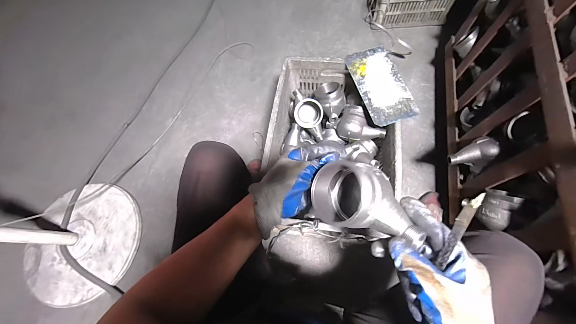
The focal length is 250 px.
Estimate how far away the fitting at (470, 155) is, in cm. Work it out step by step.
Edge pixels: (449, 164), (493, 138)
Actual span: about 12.7 cm
Apparent span = sqrt((493 - 449)^2 + (164 - 138)^2) = 51 px
Depth = focal length * actual span / apparent span = 250 * 12.7 / 51 = 62.3 cm
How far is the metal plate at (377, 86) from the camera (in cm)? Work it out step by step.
Edge pixels: (363, 50), (398, 121)
Actual span: about 21.3 cm
Apparent span = sqrt((398 - 363)^2 + (121 - 50)^2) = 79 px
Depth = focal length * actual span / apparent span = 250 * 21.3 / 79 = 67.4 cm
